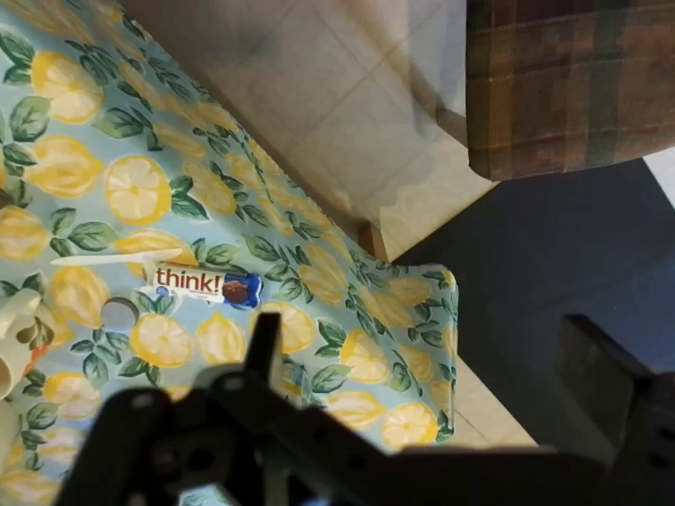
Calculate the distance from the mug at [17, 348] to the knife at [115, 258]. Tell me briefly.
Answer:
roughly 13.7 cm
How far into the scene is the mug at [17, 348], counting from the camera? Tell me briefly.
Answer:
54.1 cm.
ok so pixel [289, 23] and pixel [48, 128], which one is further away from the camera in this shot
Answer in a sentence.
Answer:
It's pixel [289, 23].
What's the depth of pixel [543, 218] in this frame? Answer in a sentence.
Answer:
Pixel [543, 218] sits about 138.4 cm away.
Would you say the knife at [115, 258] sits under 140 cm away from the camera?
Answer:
Yep.
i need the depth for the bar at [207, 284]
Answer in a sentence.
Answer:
It's about 58.8 cm away.
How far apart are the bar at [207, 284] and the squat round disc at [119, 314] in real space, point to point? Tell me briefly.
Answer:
approx 12.9 cm
